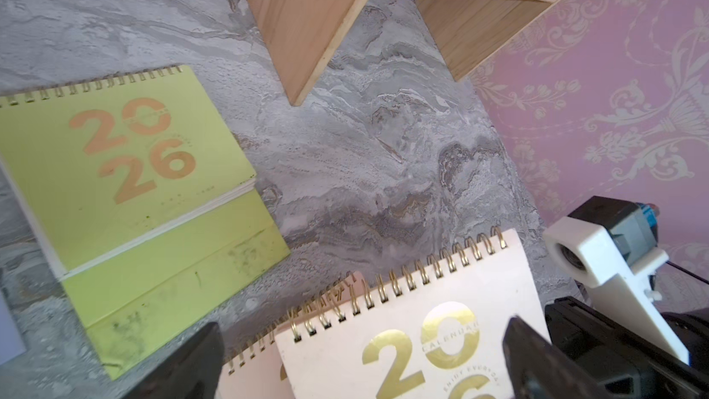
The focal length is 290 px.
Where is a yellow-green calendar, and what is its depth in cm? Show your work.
Position in the image: (128, 170)
Opposite edges: (78, 82), (204, 314)
Size in pixels = √((204 - 78)² + (314 - 82)²) = 264 px
Physical size ≈ 21.6 cm
Depth = focal length · physical size / size in pixels = 290 · 21.6 / 264 = 23.7 cm
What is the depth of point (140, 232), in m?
0.23
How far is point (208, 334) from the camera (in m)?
0.09
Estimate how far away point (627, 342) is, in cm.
18.1
